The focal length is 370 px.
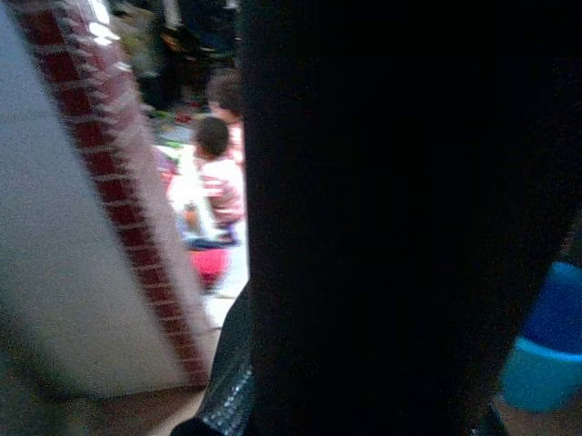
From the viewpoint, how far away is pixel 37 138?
20.80 inches

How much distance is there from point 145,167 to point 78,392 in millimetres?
601

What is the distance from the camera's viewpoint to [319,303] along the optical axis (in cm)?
6.4

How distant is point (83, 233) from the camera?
0.63m

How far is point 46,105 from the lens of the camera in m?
0.50

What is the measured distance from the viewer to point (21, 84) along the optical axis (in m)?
0.48

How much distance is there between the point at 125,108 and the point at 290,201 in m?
0.62

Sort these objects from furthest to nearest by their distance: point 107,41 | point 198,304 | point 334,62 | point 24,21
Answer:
point 198,304
point 107,41
point 24,21
point 334,62

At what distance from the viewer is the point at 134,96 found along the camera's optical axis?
2.110ft

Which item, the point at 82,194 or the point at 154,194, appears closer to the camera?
the point at 82,194

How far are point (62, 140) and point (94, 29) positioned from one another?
0.540ft

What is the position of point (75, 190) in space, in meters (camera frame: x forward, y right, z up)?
(0.579, -0.341, 0.037)

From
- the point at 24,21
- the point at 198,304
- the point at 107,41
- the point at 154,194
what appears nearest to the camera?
the point at 24,21

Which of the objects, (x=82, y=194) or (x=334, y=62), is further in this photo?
(x=82, y=194)

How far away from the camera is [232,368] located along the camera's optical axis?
0.07 meters

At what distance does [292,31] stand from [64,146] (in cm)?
59.0

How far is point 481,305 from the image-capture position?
61mm

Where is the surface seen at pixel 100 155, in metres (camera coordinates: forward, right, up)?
(0.547, -0.284, 0.086)

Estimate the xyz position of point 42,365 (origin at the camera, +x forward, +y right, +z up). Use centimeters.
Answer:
(79.9, -54.1, -33.1)

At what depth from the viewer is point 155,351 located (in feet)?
2.68

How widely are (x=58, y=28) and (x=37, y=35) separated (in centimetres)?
2.8

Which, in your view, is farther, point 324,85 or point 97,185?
point 97,185

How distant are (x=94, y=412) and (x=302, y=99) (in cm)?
106.0
